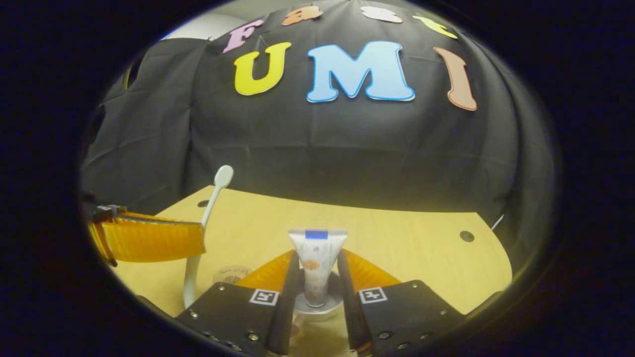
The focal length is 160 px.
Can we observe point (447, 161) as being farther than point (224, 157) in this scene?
No

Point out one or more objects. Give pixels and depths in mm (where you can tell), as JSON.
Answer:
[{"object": "pale cup", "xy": [334, 301]}, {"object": "toothpaste tube", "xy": [318, 243], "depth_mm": 120}, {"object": "coaster", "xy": [232, 272], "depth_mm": 205}]

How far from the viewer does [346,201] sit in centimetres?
53.6

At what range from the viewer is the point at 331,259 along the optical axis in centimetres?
11.9

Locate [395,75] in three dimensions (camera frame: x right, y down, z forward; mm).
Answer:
(242, -384, 342)

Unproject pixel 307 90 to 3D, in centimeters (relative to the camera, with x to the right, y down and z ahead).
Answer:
(-3.9, -36.6, 46.8)

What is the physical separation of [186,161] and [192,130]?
22.1cm

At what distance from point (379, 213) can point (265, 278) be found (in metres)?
0.379

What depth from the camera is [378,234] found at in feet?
1.054

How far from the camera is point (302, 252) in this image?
0.119 metres

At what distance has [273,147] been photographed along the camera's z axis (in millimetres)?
568

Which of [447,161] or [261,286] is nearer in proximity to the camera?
[261,286]

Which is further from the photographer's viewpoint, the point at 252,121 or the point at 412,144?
the point at 252,121

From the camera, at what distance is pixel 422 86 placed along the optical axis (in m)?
0.321

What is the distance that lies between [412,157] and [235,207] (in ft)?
1.840

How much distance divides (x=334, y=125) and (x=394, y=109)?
0.662 ft

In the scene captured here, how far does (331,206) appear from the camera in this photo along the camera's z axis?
0.446 m

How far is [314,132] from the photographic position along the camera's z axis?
1.657 feet
